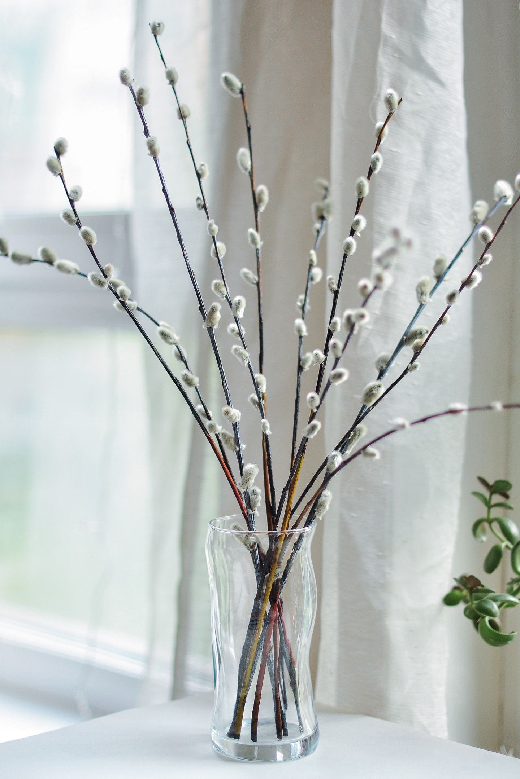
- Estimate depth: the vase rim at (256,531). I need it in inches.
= 30.6
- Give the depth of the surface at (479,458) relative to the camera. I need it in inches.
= 36.4
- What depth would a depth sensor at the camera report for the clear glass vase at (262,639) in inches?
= 30.7
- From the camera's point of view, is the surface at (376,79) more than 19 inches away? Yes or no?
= yes
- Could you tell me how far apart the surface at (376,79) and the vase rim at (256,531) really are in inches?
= 15.3
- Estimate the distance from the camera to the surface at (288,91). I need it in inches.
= 38.6
